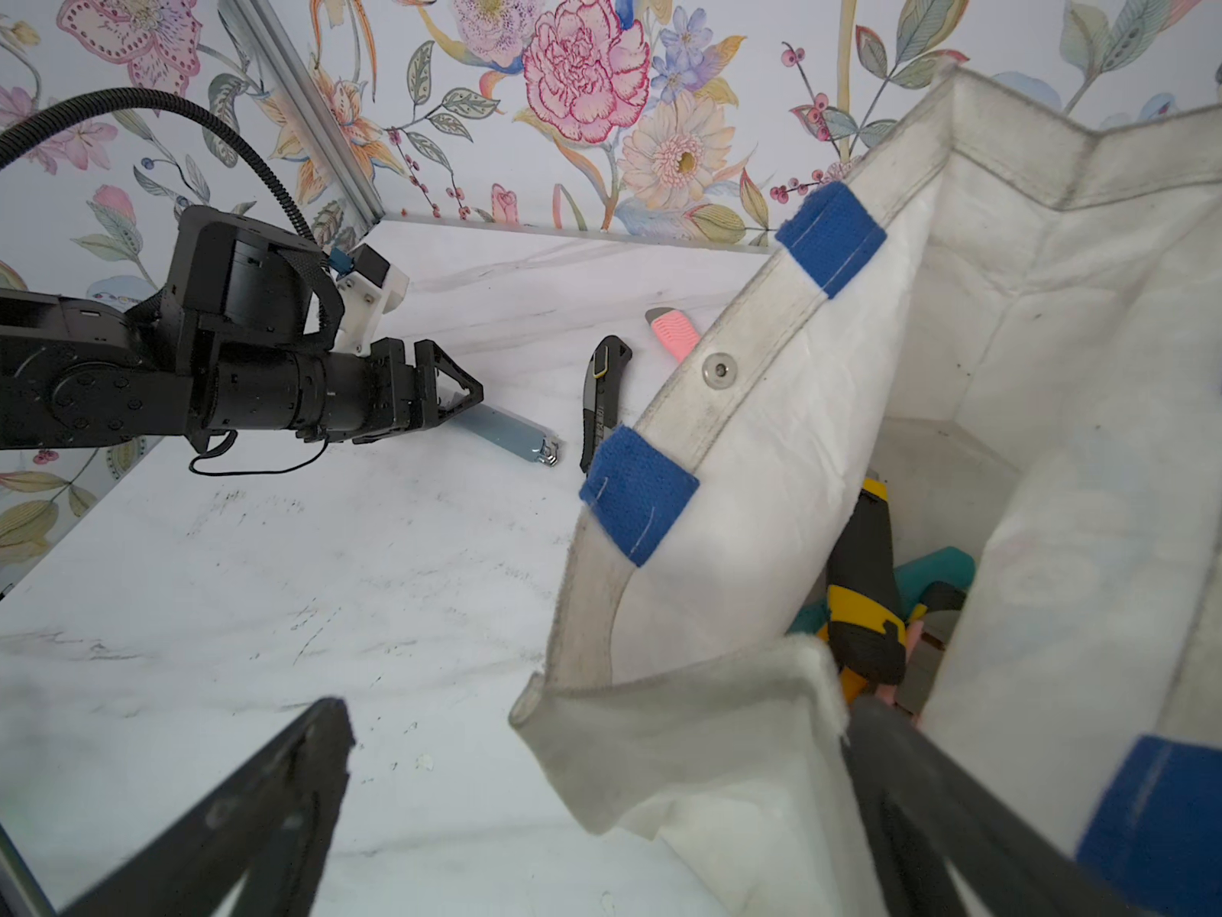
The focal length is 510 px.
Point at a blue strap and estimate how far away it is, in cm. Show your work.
Location: (640, 488)
Edge pixels: (591, 464), (671, 525)
Apparent span = √((671 - 591)² + (525 - 464)²) = 101 px
True span ≈ 3.5 cm
Distance from the camera = focal length × true span / apparent span = 510 × 3.5 / 101 = 17.7 cm
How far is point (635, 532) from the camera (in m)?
0.18
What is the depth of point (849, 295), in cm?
22.1
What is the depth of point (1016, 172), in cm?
20.9
